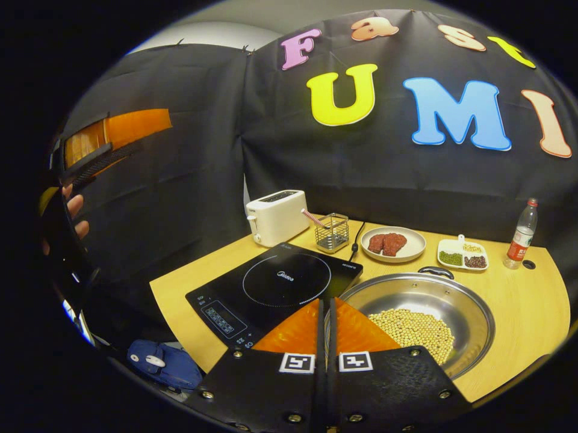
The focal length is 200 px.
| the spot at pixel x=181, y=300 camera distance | 40.5 cm |
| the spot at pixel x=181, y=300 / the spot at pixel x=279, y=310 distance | 28.9 cm |
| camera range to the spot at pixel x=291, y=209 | 66.8 cm |
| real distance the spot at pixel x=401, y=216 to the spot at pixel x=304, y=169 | 48.2 cm |
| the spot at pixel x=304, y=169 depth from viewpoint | 85.8 cm |
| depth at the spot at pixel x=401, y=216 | 62.8 cm |
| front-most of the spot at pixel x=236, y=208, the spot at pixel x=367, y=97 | The spot at pixel x=367, y=97 |
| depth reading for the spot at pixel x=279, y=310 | 30.6 cm |
